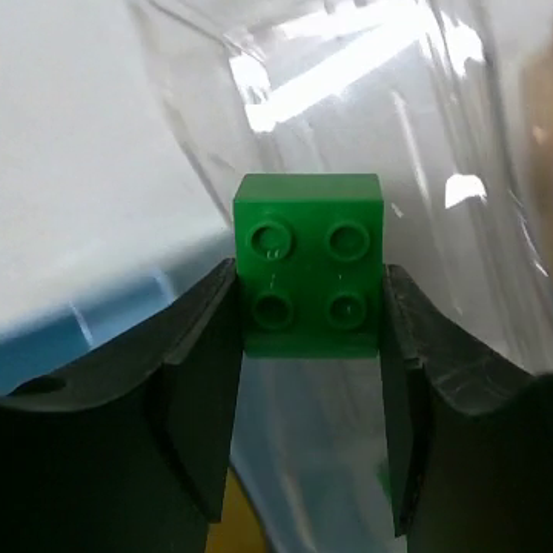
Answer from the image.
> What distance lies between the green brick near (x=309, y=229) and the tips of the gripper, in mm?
It's 23 millimetres.
